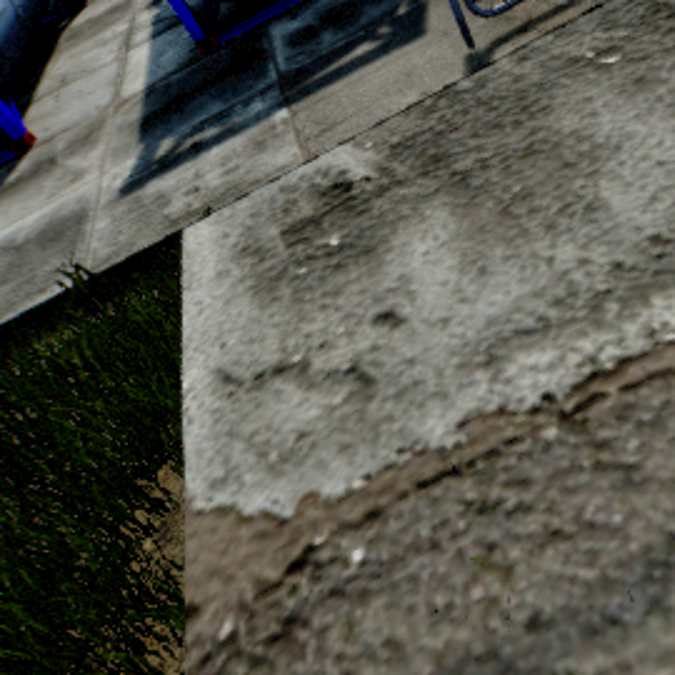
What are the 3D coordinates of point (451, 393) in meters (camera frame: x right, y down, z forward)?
(0.42, 0.20, 2.77)

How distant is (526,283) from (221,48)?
732cm

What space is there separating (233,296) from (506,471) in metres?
2.00

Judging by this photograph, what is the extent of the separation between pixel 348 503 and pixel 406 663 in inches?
25.1

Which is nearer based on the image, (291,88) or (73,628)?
(73,628)

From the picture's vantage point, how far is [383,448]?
2739 millimetres

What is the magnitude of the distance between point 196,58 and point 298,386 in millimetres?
7256

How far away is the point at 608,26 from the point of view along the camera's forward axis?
4206 millimetres

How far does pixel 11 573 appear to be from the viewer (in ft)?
13.3

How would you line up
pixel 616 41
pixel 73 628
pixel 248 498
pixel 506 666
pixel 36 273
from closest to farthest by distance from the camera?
pixel 506 666
pixel 248 498
pixel 73 628
pixel 616 41
pixel 36 273

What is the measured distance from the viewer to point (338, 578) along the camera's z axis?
2.44 metres

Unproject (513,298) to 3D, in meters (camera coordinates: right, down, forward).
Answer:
(0.68, -0.14, 2.96)

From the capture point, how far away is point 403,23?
7261 mm

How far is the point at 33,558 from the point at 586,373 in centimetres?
287

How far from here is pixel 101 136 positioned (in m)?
8.98

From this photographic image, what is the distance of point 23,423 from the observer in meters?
5.03

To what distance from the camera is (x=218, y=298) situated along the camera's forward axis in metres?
4.08

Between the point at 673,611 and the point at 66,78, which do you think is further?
the point at 66,78

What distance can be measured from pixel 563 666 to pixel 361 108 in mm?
5142

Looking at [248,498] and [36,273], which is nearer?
[248,498]

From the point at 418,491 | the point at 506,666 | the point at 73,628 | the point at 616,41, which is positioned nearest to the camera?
the point at 506,666

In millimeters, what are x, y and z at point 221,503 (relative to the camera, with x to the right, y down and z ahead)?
(-386, 600, 2962)

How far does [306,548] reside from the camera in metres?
2.59
